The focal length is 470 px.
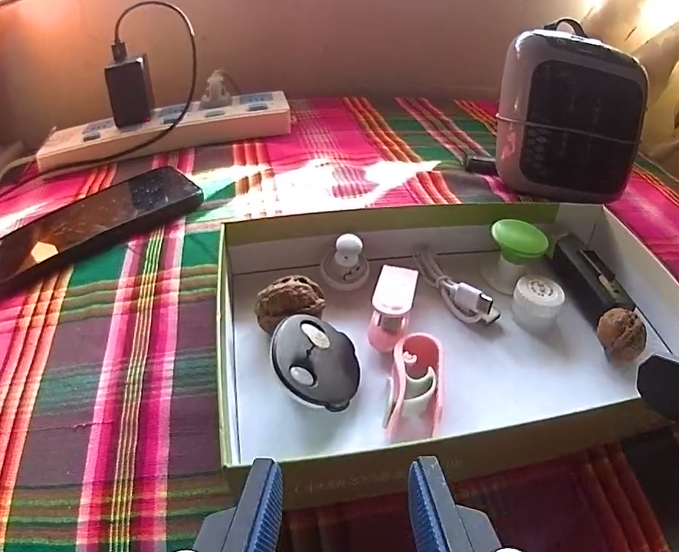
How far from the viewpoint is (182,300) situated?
9.71 inches

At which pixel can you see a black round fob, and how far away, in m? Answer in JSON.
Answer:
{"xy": [315, 361], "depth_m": 0.185}

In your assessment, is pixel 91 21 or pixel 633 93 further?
pixel 91 21

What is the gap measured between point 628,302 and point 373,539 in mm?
184

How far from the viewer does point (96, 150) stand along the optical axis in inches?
15.66

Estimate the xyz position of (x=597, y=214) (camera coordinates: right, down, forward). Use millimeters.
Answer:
(168, -46, 278)

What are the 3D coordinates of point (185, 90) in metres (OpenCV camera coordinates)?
(-0.187, -0.235, 0.535)

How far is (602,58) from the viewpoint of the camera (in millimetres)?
279

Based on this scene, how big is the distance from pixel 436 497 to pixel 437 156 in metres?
0.356

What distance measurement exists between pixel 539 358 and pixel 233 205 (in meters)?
0.223

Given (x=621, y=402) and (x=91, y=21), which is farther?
(x=91, y=21)

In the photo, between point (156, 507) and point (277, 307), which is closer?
point (156, 507)

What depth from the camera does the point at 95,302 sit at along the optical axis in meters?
0.246

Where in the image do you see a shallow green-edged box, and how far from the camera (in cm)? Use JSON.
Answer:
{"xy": [343, 481], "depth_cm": 14.4}

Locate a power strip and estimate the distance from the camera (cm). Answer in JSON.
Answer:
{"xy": [224, 128], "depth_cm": 41.8}

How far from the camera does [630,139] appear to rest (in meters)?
0.304

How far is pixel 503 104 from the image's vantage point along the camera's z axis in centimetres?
32.5

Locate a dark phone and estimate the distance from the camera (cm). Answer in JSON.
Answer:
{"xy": [96, 222], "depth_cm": 29.5}

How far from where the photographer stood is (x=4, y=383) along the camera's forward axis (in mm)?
199

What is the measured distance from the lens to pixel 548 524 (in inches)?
5.87

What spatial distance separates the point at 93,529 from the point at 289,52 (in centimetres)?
53.7
